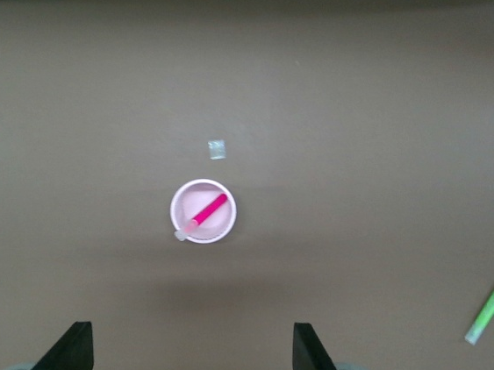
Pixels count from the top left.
| the pink marker at (200, 217) height off gripper centerline, wrist view | Up 0.8 centimetres. |
| the pink marker at (200, 217) distance to camera | 50.7 centimetres. |
